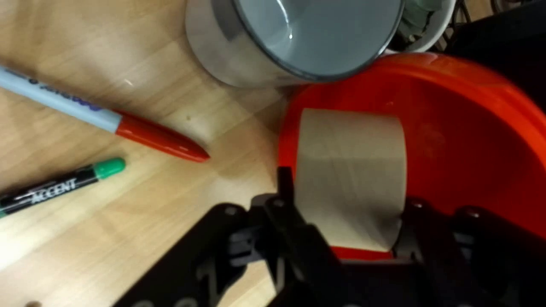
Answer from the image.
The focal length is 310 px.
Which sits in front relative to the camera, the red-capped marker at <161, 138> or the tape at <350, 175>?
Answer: the tape
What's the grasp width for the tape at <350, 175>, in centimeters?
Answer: approximately 4.3 centimeters
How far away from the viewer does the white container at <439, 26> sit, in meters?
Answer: approximately 0.202 meters
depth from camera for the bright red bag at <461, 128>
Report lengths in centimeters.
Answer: approximately 17.7 centimeters
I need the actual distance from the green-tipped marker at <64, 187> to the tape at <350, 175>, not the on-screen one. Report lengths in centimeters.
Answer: approximately 14.1 centimeters
